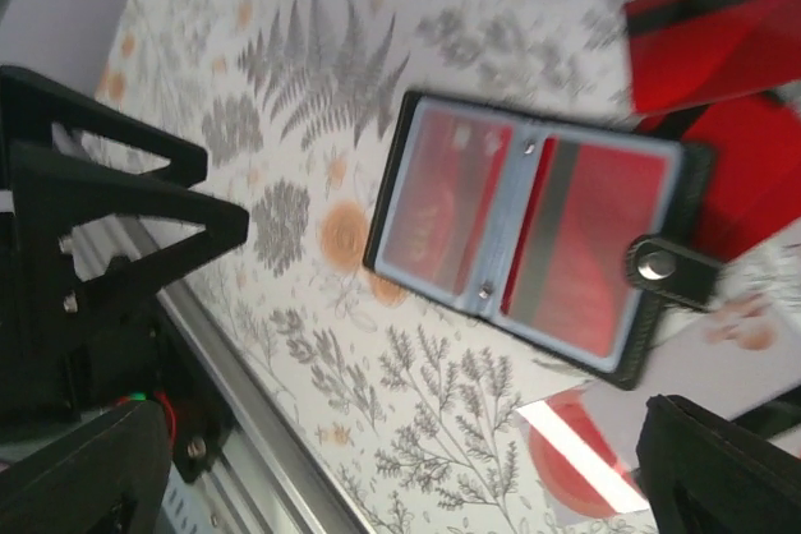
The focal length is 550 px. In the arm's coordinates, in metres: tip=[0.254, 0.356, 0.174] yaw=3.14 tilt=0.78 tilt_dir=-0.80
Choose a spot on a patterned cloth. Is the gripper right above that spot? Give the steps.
Patterned cloth: pixel (295, 17)
Going straight down, the gripper lands at: (638, 340)
Offset right in the image: about -0.207 m
Offset up in the image: about 0.200 m
Image right, in the arm's axes = (cos(yaw), sin(yaw)) = (cos(3.14), sin(3.14)) = (-1.000, 0.002)
Image up, in the arm's axes = (-sin(yaw), cos(yaw)) = (-0.002, -1.000)
Move = offset right * image right + offset up * image up = -0.207 * (-1.000, 0.002) + 0.200 * (-0.002, -1.000) = (0.207, -0.200) m
Goal = tip + move = (0.254, 0.356) + (0.207, -0.200) = (0.461, 0.156) m
Distance to move = sqrt(0.207^2 + (-0.200)^2) = 0.288 m
Lined up (within 0.02 m)? 0.288 >= 0.02, so no
